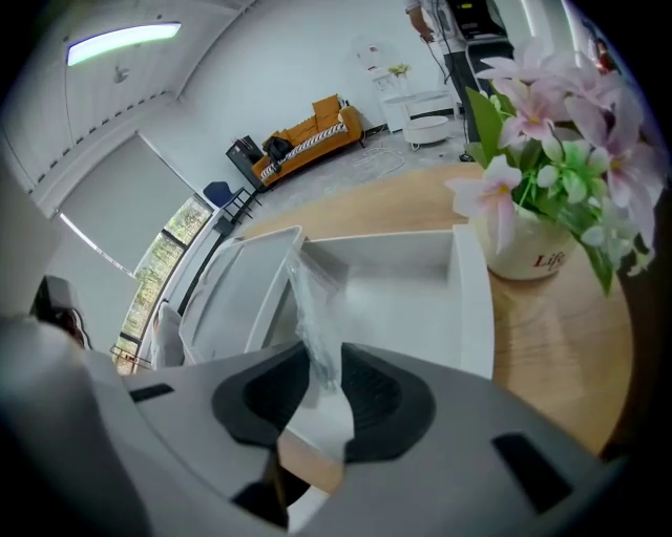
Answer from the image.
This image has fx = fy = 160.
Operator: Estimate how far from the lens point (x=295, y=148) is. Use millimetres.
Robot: 1990 millimetres
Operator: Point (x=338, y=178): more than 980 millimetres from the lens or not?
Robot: Yes
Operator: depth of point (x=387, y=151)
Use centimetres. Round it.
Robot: 140 centimetres
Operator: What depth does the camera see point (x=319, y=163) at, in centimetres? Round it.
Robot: 221 centimetres
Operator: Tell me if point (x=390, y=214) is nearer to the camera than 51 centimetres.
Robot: Yes
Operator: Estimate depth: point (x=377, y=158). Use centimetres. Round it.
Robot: 141 centimetres
